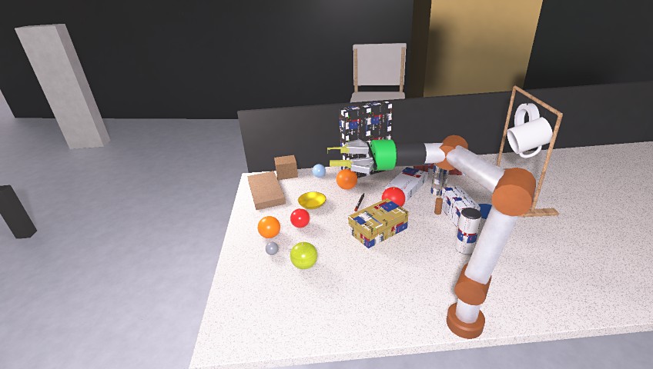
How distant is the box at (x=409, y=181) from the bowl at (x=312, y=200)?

roughly 0.37 m

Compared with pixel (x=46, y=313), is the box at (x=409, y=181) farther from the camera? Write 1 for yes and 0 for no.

0

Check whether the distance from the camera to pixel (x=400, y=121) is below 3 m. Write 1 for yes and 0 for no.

1

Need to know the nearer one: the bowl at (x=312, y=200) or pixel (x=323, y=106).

the bowl at (x=312, y=200)

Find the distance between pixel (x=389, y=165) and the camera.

roughly 0.81 m

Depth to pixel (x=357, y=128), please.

roughly 1.34 m

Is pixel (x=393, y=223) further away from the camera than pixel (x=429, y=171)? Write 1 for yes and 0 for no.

0

